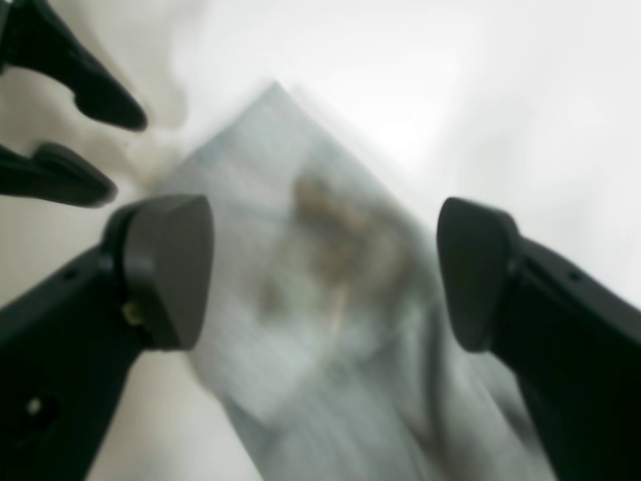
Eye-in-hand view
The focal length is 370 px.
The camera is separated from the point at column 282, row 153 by 26.3 cm.
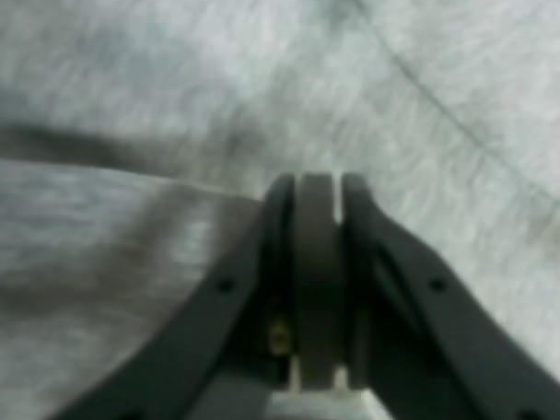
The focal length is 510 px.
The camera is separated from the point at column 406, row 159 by 16.9 cm.
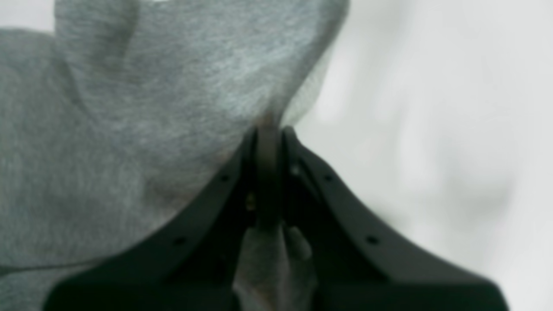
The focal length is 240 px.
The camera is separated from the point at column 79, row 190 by 12.2 cm.
